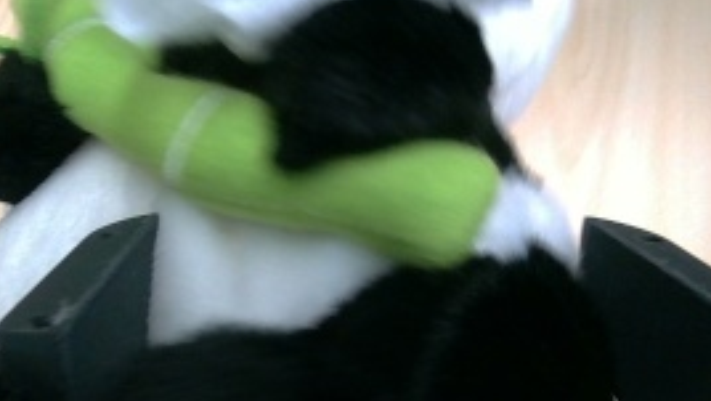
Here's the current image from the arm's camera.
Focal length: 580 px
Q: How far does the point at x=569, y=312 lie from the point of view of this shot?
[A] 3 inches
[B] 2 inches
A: [A]
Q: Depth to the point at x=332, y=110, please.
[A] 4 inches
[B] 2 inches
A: [A]
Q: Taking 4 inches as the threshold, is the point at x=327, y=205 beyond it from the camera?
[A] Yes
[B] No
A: [B]
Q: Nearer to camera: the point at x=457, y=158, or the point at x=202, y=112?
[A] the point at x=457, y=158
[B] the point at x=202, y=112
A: [A]
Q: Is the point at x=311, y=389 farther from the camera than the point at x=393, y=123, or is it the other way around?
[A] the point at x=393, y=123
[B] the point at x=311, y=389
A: [A]
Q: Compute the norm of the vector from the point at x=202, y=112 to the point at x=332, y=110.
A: 1 inch.
